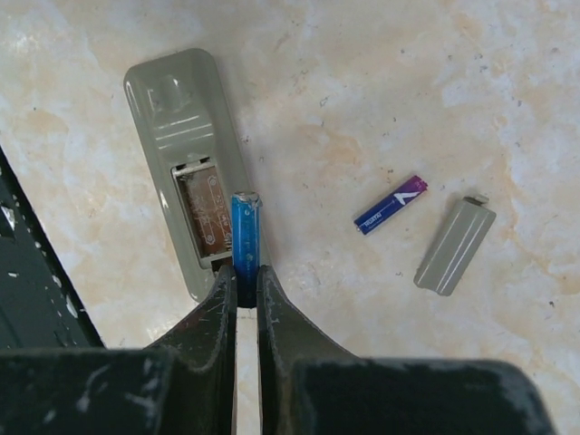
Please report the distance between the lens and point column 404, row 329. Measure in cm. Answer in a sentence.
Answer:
Point column 404, row 329 has a depth from the camera of 24.2 centimeters.
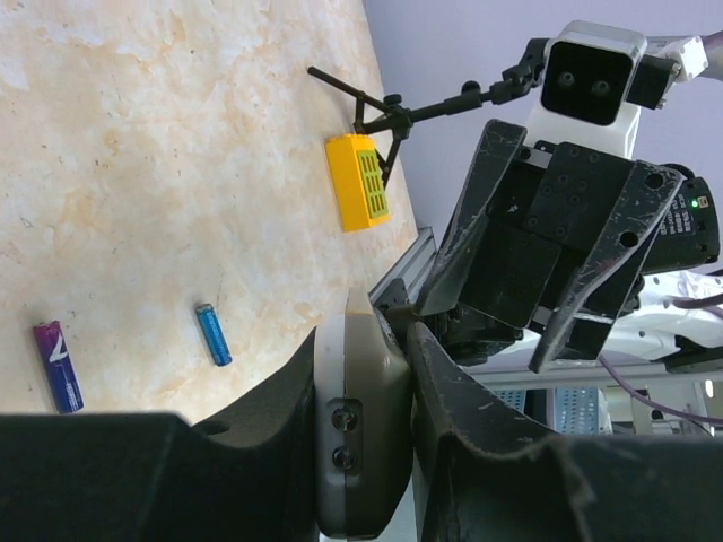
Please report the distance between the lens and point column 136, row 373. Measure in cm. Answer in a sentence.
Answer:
Point column 136, row 373 has a depth from the camera of 27.1 centimeters.
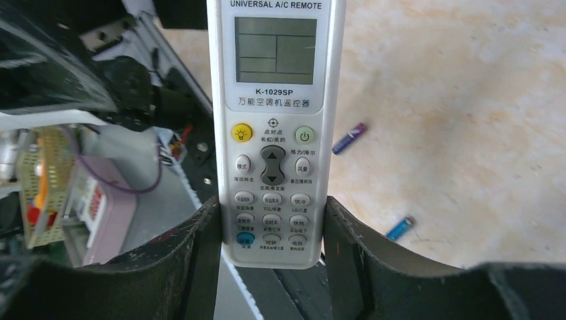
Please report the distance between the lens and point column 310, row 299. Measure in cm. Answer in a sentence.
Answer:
Point column 310, row 299 has a depth from the camera of 32.4 centimeters.
